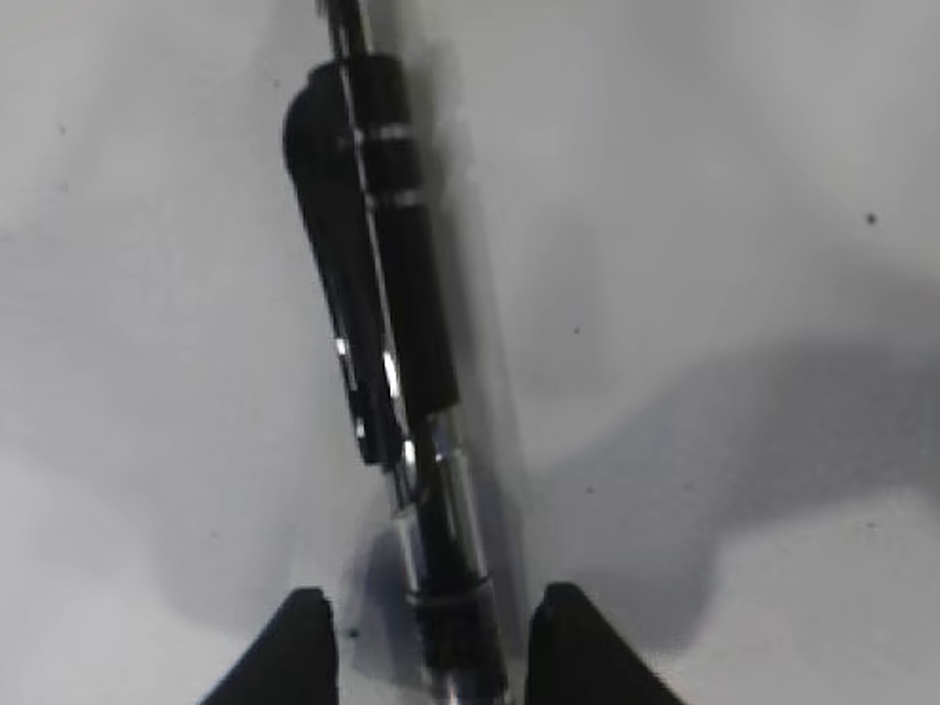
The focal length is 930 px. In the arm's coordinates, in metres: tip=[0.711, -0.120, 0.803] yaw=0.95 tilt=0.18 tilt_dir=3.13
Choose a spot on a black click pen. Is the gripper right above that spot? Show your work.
Black click pen: at (349, 137)
Where the gripper would land: (426, 613)
Gap right in the picture ≈ -0.009 m
Gap up in the picture ≈ 0.060 m
Picture right, in the arm's axes = (cos(yaw), sin(yaw)) = (cos(0.95), sin(0.95)) = (0.582, 0.813)
Picture up, in the arm's axes = (-sin(yaw), cos(yaw)) = (-0.813, 0.582)
Move = gap right × picture right + gap up × picture up = -0.009 × (0.582, 0.813) + 0.060 × (-0.813, 0.582) = (-0.054, 0.028) m
Goal = tip + move = (0.711, -0.120) + (-0.054, 0.028) = (0.657, -0.092) m
Distance to move = √((-0.054)² + 0.028²) = 0.061 m
Lined up (within 0.02 m)? 0.061 ≥ 0.02, so no
